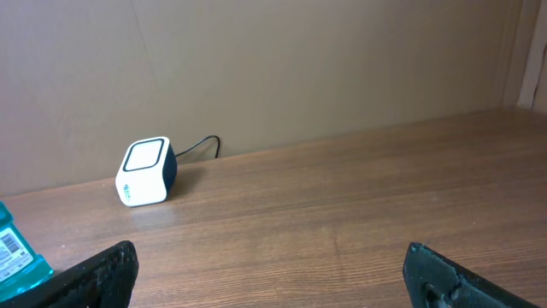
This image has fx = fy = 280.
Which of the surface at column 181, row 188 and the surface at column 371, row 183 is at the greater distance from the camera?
The surface at column 181, row 188.
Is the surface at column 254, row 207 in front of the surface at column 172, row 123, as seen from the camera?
Yes.
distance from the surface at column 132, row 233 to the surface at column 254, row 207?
19.9 cm.
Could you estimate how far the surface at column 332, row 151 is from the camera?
57.2 cm.
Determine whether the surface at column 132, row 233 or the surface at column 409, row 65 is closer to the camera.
The surface at column 132, row 233.
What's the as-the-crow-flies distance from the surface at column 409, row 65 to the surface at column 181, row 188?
52.8 cm.
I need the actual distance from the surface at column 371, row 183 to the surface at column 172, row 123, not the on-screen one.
43.4 cm.
